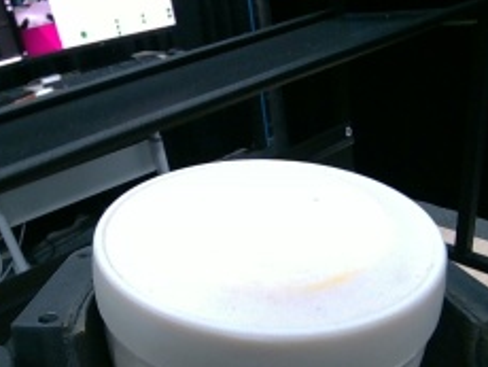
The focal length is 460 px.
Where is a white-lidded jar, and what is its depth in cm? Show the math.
Position in the image: (268, 259)
Endpoints: (107, 328), (431, 328)
Apparent size = 431 - 107 = 324 px
Physical size ≈ 4.8 cm
Depth = focal length * physical size / apparent size = 460 * 4.8 / 324 = 6.8 cm
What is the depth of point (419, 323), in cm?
6.4
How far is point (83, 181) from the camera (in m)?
1.911
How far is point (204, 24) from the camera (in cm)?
219.1
